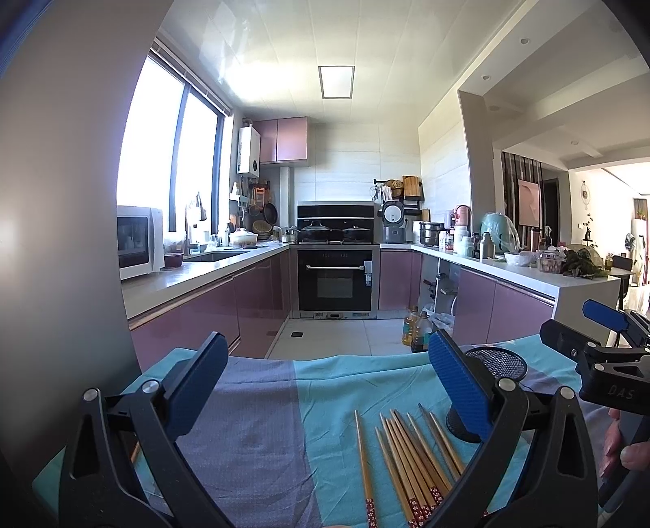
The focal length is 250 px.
Depth reading at the spot at column 299, row 192? [feet]
9.7ft.
Tell me if the spot at column 258, row 393 is beyond 0.5ft from the camera. (Y/N)
Y.
The spot at column 403, row 426 is how far from the camera? [feet]
0.8ft.
